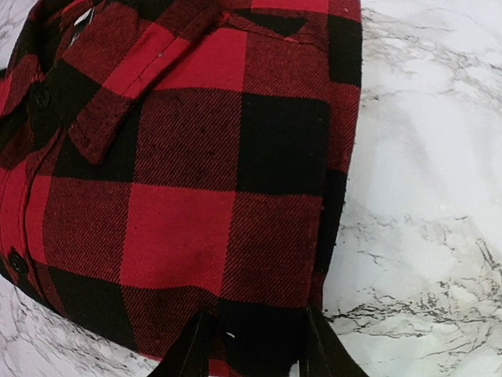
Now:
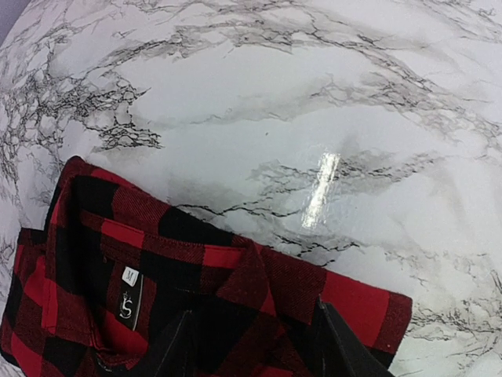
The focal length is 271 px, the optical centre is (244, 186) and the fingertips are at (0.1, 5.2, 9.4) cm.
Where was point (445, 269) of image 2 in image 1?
[408, 240]
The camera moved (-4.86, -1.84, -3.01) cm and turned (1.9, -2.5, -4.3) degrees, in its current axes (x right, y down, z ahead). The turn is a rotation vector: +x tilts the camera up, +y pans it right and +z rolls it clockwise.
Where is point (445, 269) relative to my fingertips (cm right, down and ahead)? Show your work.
Match in image 1: (408, 240)
Lens distortion: too large to triangulate
Estimated depth ≈ 13.2 cm
Right of the camera ≈ 12.6 cm
Down from the camera ≈ 5.2 cm
From the fingertips = (right, down, depth) - fingertips = (12.6, 5.2, 13.2) - (0.1, 5.2, 9.4) = (12.5, 0.0, 3.8) cm
Would closing now pinch that exact spot? no
